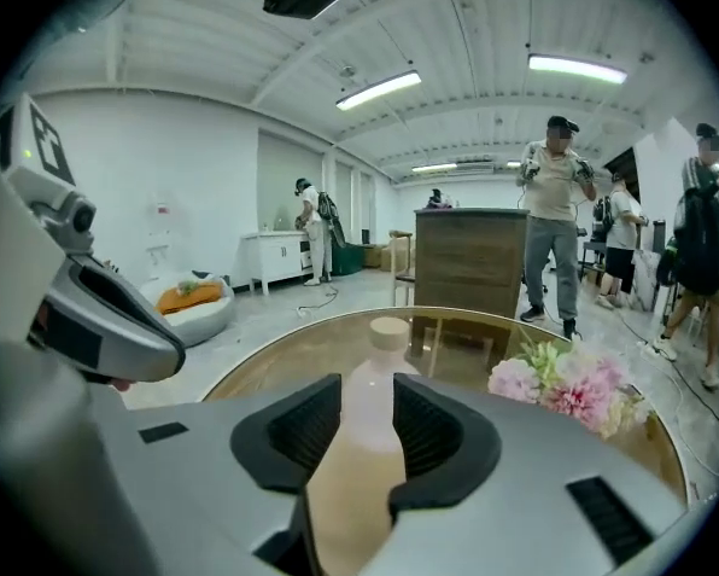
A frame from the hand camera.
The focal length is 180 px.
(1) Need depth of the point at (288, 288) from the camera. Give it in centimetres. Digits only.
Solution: 252.2
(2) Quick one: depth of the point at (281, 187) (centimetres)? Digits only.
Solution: 267.6
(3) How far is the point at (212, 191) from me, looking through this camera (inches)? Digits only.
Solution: 71.3
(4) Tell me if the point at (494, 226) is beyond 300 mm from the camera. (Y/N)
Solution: Y
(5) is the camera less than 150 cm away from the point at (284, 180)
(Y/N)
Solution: N
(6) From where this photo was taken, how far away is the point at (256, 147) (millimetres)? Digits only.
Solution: 2104
